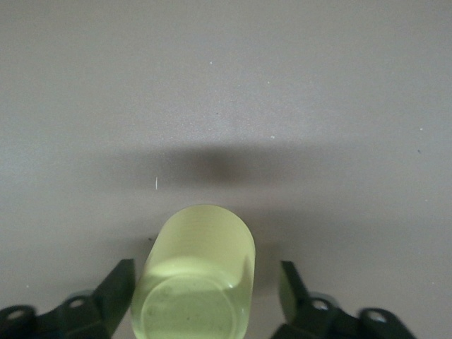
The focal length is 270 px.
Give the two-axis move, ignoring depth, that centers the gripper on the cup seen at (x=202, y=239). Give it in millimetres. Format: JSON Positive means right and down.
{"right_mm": -3, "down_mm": -25}
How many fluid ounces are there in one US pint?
There are 16 US fluid ounces in one US pint.
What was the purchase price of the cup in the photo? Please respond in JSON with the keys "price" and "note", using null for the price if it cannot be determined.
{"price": null, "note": "The purchase price cannot be determined from the photo."}
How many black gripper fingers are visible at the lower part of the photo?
Two black gripper fingers are visible.
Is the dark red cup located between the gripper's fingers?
The cup is pale yellow-green, not red.
